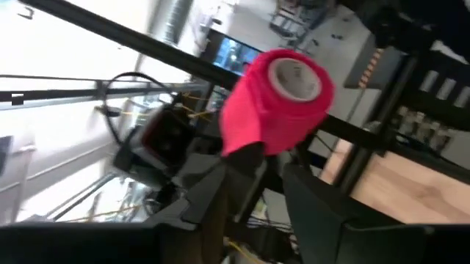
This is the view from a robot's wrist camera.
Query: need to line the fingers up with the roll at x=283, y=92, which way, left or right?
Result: right
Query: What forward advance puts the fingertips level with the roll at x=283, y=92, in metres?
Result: 0.024 metres
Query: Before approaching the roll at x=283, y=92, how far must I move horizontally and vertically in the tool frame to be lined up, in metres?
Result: right 0.013 metres, up 0.034 metres
